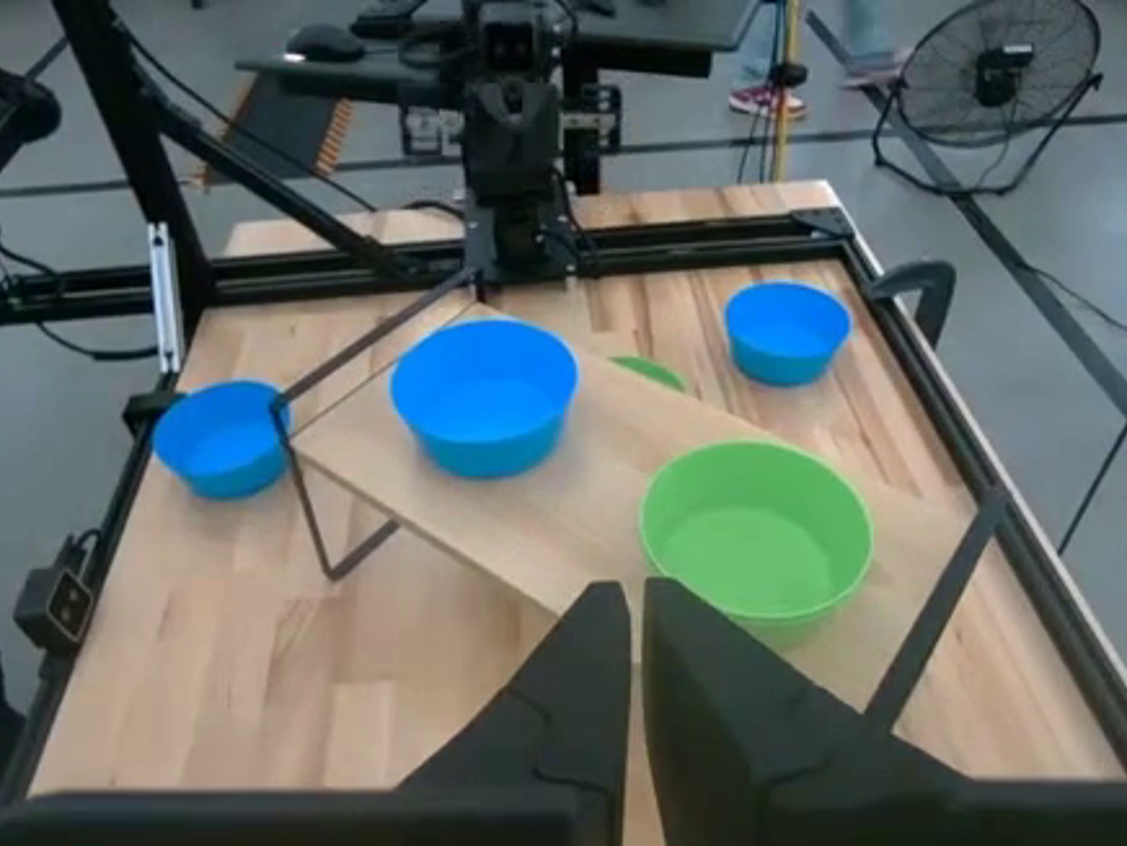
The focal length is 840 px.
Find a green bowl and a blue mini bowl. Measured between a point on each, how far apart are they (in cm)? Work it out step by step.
Green bowl: pixel (756, 529), depth ≈ 47.5 cm
Blue mini bowl: pixel (215, 441), depth ≈ 76.7 cm
Gap across the image ≈ 43.0 cm
Depth gap = 76.7 - 47.5 = 29.2 cm
Straight-line distance = sqrt(gap across the image^2 + depth gap^2) = sqrt(43.0^2 + 29.2^2) = 52.0 cm
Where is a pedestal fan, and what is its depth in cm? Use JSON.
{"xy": [996, 81], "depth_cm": 256.4}
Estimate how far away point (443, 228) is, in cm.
103.4
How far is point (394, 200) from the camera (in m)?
2.762
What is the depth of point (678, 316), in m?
0.890
